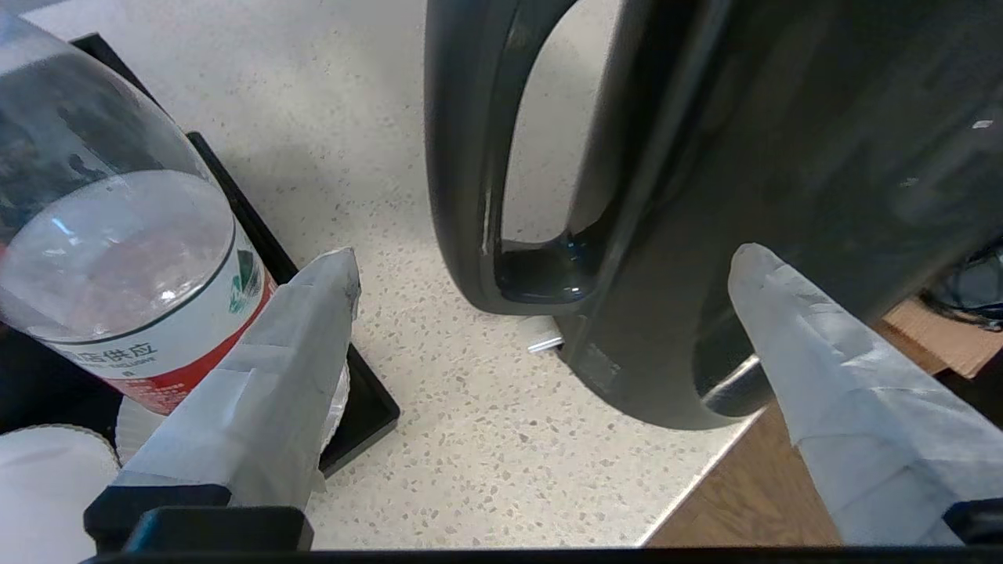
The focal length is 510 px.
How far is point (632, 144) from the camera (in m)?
0.149
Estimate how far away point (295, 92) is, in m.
0.387
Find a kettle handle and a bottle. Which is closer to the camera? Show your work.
Kettle handle: pixel (520, 279), depth ~ 18.3 cm
Bottle: pixel (137, 287), depth ~ 13.3 cm
Compare the depths: 13.3 < 18.3
Closer to the camera: bottle
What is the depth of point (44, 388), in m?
0.232
